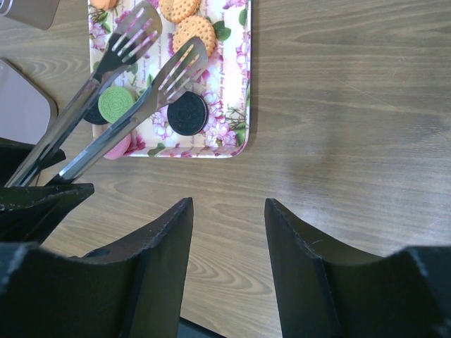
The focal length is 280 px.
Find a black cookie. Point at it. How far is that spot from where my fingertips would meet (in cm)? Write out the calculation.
Where the fingertips would meet: pixel (226, 202), depth ≈ 14.9 cm
Black cookie: pixel (187, 113), depth ≈ 28.5 cm
Forward = object depth − fingertip depth = 28.5 − 14.9 = 13.6 cm
Right of the fingertips ≈ -4.2 cm
Down from the fingertips ≈ -7.6 cm
Total distance = √(forward² + right² + down²) = √(13.6² + (-4.2)² + (-7.6)²) = 16.1 cm
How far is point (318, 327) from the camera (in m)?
0.07
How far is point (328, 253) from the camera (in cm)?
8.1
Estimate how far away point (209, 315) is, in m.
0.31
